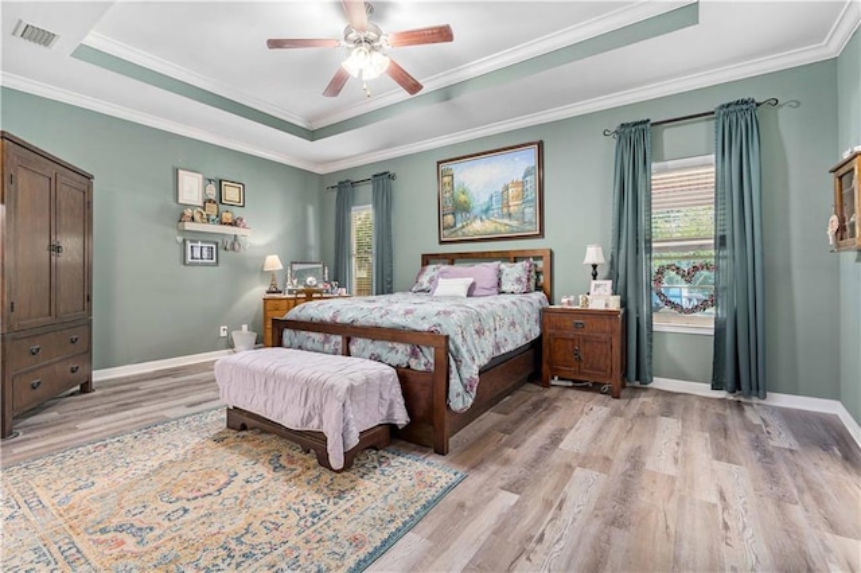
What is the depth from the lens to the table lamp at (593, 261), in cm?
367.8
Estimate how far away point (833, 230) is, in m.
2.449
